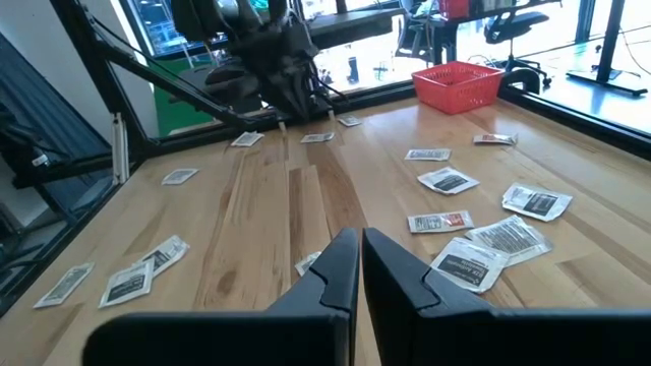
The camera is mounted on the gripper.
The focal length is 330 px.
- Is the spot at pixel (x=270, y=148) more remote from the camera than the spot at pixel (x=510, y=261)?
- yes
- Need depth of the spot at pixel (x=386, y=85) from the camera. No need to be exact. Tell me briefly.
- Estimated at 748 mm.
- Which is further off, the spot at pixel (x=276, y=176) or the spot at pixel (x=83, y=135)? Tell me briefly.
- The spot at pixel (x=83, y=135), I'd say.
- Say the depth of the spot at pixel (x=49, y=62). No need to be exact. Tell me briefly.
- Looks like 2453 mm.
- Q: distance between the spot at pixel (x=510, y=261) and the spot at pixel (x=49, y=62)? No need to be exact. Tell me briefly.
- roughly 3300 mm
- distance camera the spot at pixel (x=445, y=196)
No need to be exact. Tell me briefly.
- Close to 380 mm.
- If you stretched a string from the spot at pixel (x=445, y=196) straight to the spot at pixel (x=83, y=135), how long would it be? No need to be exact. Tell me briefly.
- It comes to 3113 mm.
